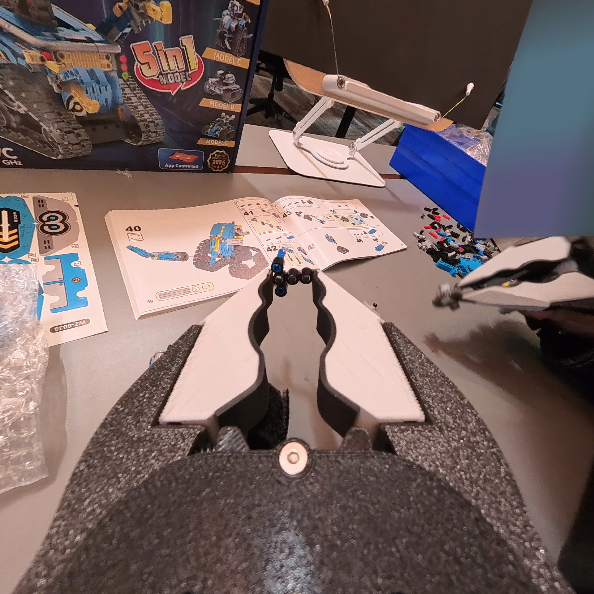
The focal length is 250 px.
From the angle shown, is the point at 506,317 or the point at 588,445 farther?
the point at 506,317

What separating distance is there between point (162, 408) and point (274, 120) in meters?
2.725

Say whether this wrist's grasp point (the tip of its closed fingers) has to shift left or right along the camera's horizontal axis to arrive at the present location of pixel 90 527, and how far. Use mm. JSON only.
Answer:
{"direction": "left", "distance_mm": 38}

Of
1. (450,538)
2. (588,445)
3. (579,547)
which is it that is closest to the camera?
(450,538)

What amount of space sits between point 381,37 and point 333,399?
455 mm

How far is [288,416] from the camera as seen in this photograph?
7.23 inches

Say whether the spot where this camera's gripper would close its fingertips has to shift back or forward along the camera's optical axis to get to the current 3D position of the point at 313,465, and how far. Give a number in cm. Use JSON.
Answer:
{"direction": "back", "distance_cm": 10.2}

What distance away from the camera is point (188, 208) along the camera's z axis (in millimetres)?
283

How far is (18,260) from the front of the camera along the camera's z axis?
0.190 metres

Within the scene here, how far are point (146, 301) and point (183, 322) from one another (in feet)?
0.110

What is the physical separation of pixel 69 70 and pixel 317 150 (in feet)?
1.272

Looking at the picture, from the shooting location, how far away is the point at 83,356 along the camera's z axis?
0.166 meters

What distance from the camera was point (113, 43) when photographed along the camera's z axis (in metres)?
0.204

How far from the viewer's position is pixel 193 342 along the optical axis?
85mm

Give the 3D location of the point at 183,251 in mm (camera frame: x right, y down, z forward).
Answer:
(-111, -44, 243)

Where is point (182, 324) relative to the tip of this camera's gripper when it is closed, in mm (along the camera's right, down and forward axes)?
(-92, 37, 49)

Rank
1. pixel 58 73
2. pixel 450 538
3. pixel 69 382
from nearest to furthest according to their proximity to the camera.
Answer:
pixel 450 538 → pixel 69 382 → pixel 58 73

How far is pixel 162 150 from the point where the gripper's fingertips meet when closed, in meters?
0.261

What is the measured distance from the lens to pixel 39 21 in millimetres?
179

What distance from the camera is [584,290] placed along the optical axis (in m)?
0.209

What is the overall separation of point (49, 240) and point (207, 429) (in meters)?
0.249

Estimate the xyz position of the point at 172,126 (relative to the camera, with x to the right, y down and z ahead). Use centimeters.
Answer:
(-13.7, -18.8, 27.4)

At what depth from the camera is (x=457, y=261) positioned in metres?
0.407

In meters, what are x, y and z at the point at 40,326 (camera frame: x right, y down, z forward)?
(-0.150, 0.017, 0.146)

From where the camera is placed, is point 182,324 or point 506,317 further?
point 506,317

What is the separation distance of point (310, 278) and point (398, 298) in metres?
0.202

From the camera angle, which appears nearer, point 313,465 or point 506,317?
point 313,465
